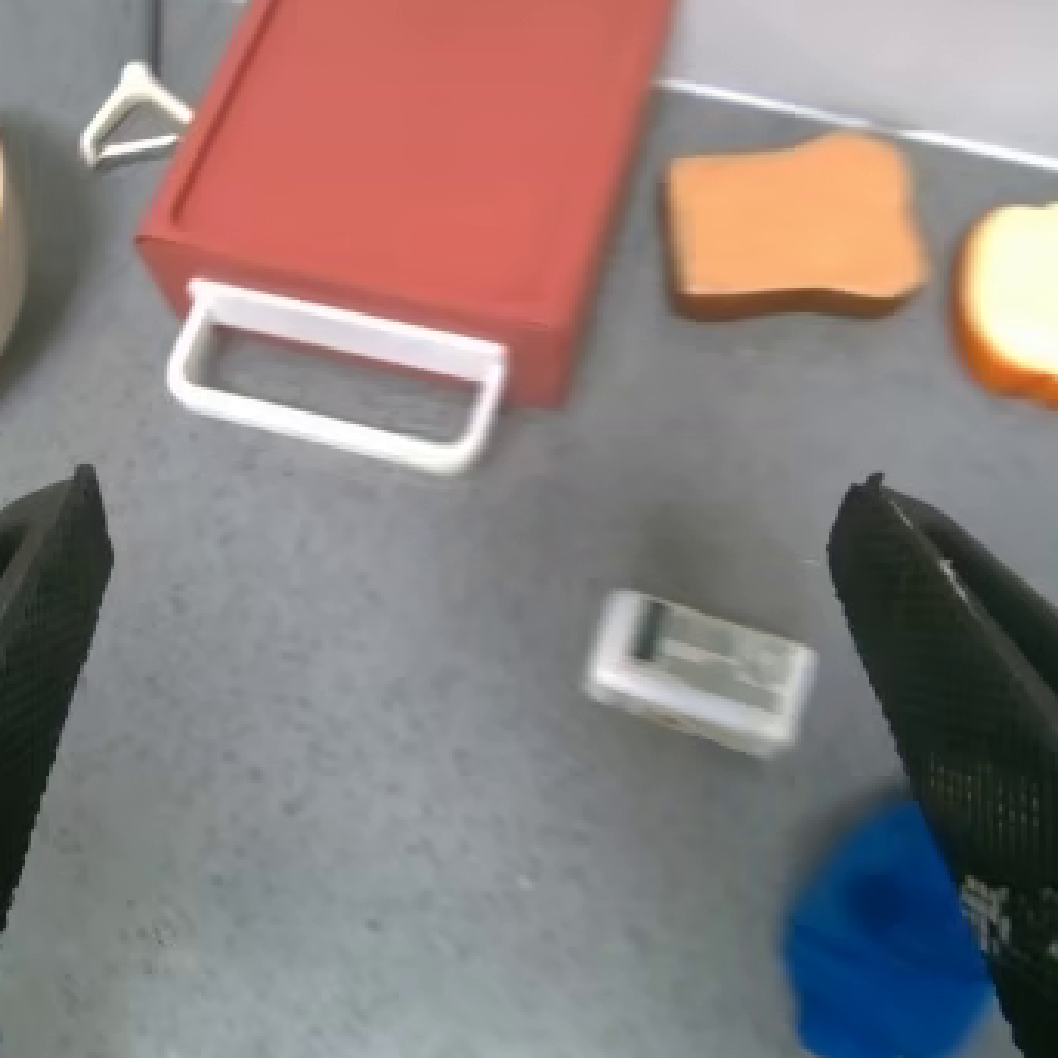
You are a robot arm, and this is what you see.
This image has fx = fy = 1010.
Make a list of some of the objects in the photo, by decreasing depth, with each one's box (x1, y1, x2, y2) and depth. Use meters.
1. white plastic hook: [80, 62, 192, 170]; 0.553 m
2. bread slice: [665, 133, 928, 319]; 0.465 m
3. white digital timer: [585, 591, 817, 758]; 0.388 m

